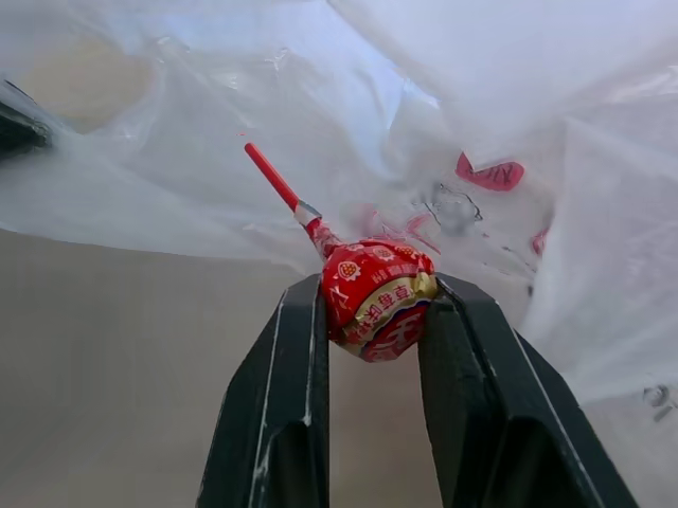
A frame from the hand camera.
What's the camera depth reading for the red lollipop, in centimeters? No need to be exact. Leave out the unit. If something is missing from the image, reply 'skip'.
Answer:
8
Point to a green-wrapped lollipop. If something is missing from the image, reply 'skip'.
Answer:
skip
